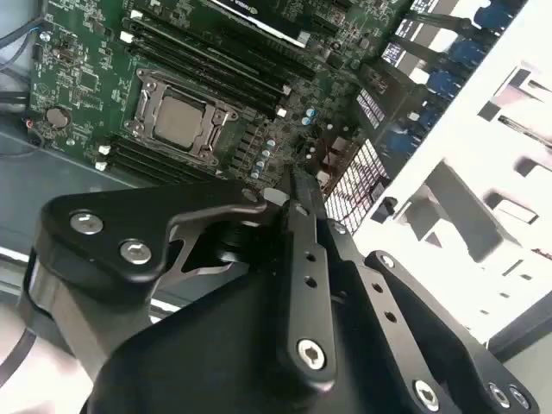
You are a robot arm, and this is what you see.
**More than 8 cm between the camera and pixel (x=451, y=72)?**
yes

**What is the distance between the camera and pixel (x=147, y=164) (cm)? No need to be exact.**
37

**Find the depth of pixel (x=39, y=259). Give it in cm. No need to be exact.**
7

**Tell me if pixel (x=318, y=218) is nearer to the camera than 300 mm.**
yes

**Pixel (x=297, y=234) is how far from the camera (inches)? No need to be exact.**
4

